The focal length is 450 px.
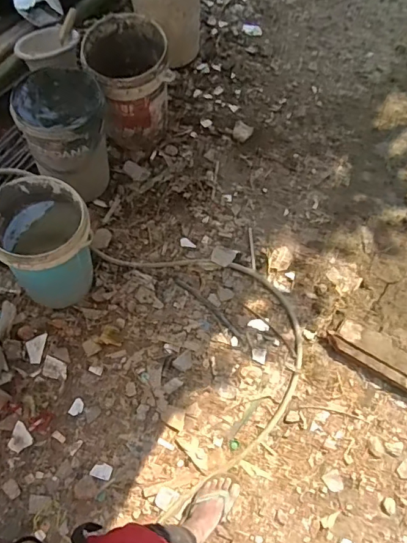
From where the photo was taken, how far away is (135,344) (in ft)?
5.255

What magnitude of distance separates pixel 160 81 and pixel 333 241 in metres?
0.897

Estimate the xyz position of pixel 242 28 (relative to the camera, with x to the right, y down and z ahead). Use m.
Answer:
(0.182, -1.175, 2.465)

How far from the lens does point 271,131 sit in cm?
215.5

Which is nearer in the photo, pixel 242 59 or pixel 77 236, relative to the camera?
pixel 77 236

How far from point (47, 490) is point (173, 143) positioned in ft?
4.895

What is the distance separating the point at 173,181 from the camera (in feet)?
6.419

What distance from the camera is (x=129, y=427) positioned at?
4.766ft

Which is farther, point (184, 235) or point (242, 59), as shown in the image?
point (242, 59)

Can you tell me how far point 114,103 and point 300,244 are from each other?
891mm

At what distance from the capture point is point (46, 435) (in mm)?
1425

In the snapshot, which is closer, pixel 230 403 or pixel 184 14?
pixel 230 403

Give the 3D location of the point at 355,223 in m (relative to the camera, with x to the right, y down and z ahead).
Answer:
(0.609, -0.177, 1.917)

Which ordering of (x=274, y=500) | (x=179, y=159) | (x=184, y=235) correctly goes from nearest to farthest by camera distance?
(x=274, y=500) < (x=184, y=235) < (x=179, y=159)

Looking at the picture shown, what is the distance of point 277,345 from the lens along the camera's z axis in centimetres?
163.7

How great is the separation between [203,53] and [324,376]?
1637mm

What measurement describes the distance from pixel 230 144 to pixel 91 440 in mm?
1381

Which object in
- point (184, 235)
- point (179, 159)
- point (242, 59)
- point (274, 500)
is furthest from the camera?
point (242, 59)

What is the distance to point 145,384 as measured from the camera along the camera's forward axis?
1527 millimetres

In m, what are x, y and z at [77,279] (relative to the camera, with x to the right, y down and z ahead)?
(-0.467, 0.037, 1.632)

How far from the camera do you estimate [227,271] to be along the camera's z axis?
176.7 cm

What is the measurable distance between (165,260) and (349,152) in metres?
0.953

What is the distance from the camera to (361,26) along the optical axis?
2516mm
